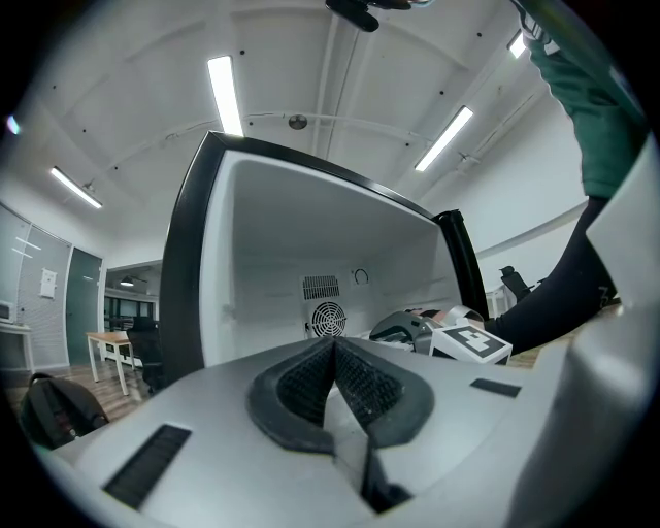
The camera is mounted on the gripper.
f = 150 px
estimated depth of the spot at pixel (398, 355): 7.5 centimeters
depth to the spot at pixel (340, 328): 31.9 centimeters
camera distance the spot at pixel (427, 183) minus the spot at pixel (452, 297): 266.8 centimeters
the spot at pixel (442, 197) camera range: 303.7 centimeters
